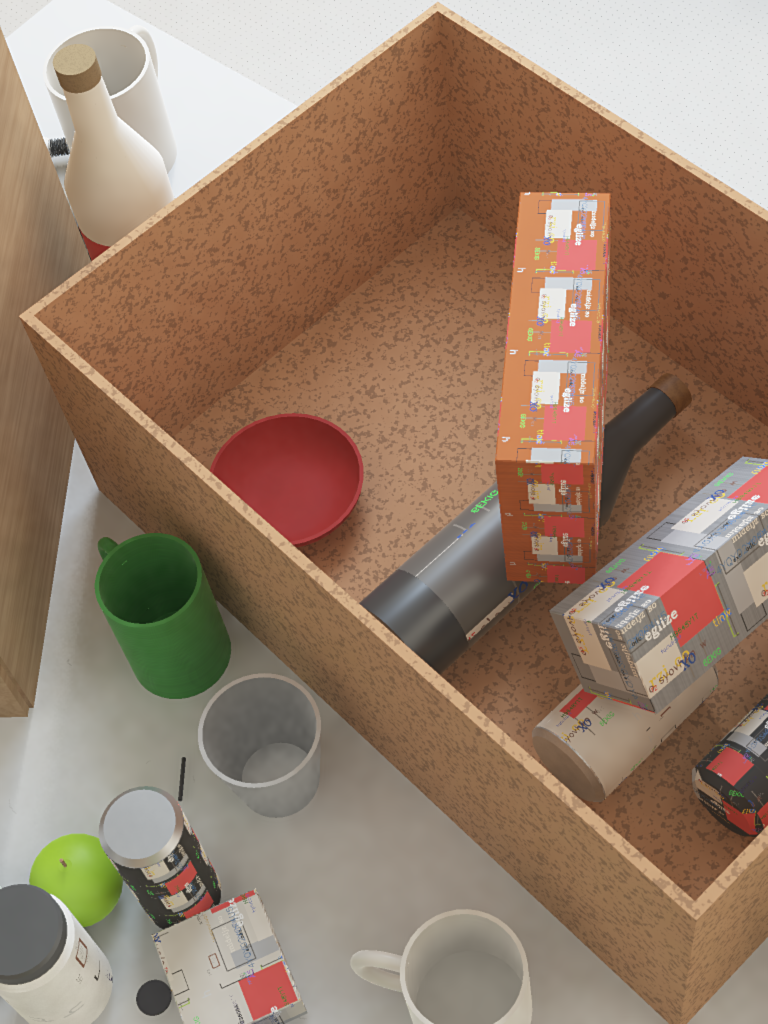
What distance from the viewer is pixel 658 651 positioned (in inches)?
41.44

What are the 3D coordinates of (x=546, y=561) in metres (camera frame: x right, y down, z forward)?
(0.109, 0.033, 1.136)

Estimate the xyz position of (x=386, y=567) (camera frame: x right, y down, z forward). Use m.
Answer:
(0.002, 0.042, 1.268)

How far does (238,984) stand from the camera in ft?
3.558

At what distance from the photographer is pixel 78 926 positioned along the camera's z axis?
1056 millimetres

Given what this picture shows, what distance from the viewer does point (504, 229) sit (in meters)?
1.410

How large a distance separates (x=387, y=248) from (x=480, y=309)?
95 millimetres

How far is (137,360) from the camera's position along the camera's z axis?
1260mm

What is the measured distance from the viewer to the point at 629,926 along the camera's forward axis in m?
0.992

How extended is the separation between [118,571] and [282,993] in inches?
12.27

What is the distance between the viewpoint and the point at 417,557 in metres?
1.192

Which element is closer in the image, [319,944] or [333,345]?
[319,944]

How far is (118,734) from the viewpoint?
1221mm

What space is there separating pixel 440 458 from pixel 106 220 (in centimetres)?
31.0

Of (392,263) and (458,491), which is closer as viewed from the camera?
(458,491)

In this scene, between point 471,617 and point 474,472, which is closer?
point 471,617

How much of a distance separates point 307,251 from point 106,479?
239 mm
